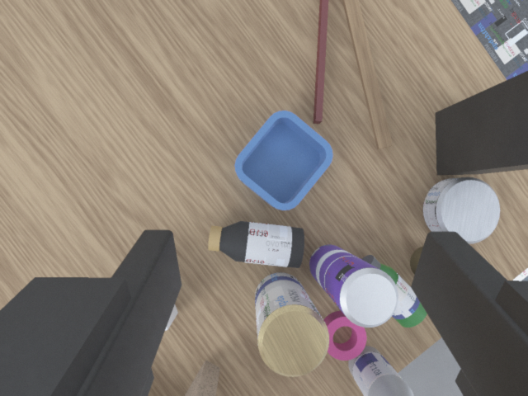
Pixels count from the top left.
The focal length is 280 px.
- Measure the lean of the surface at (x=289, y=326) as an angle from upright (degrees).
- About 90 deg
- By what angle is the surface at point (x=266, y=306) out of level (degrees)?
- About 90 deg
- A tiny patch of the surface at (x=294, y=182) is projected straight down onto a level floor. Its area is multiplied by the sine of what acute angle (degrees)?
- About 90 deg
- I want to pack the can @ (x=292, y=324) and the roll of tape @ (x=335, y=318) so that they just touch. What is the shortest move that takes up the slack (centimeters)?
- About 3.5 centimetres
